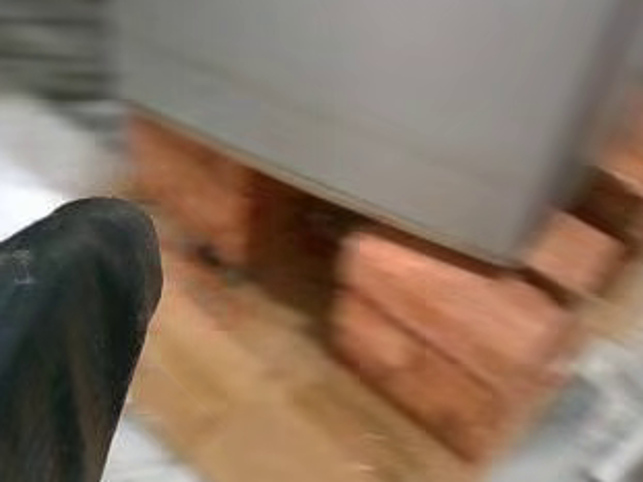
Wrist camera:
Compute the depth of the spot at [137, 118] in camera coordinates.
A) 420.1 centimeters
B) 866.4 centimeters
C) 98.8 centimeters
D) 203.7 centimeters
C)
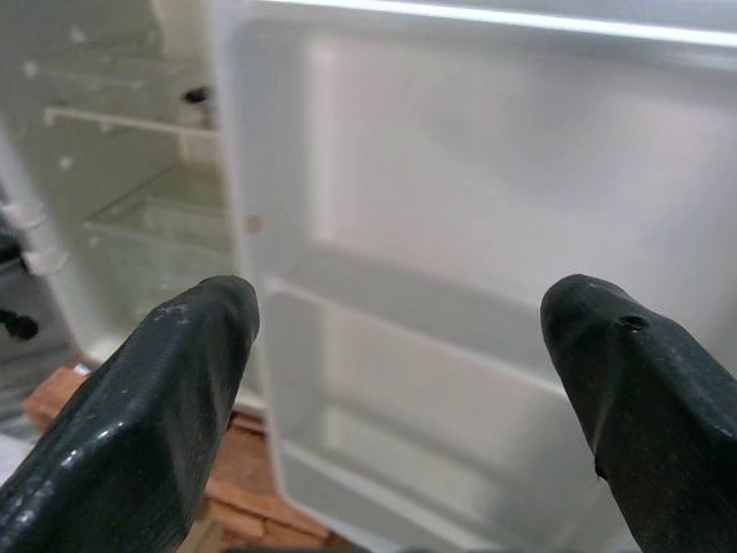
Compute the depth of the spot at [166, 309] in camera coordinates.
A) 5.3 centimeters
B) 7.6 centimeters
B)
